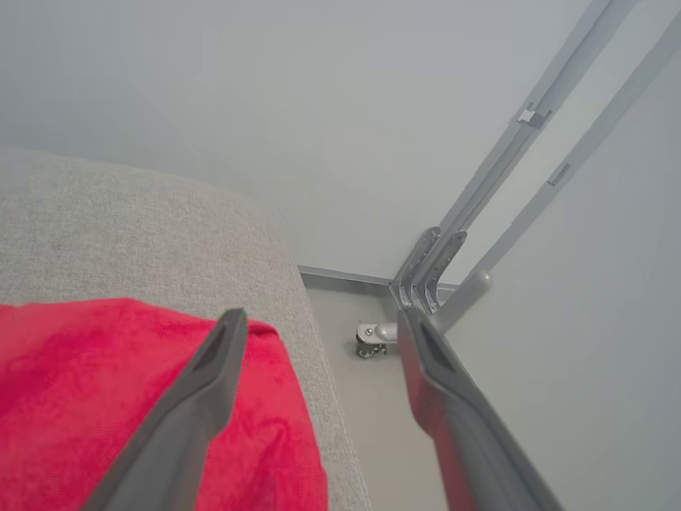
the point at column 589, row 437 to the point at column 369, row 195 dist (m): 0.50
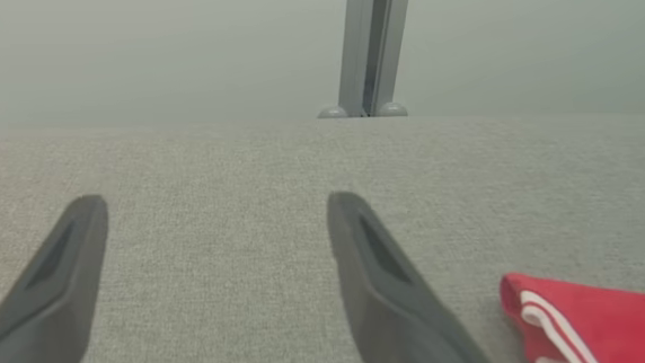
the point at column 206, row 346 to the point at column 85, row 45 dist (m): 0.53
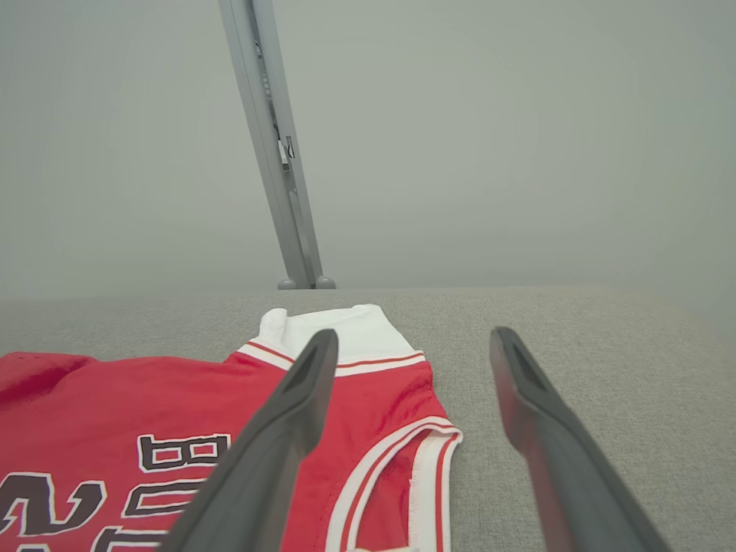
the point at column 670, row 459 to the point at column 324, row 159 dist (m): 0.62
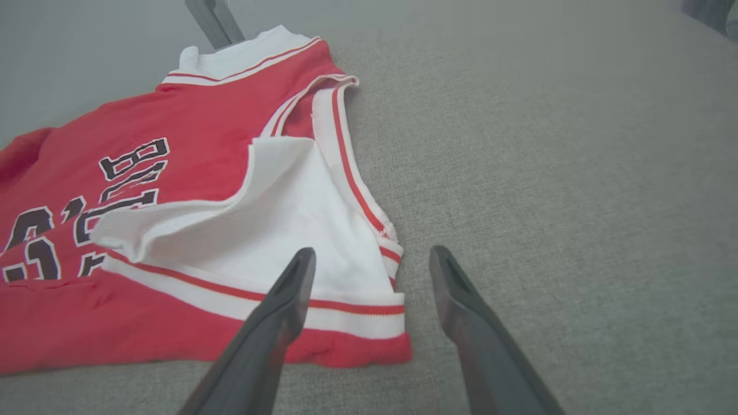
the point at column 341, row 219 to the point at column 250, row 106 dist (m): 0.14
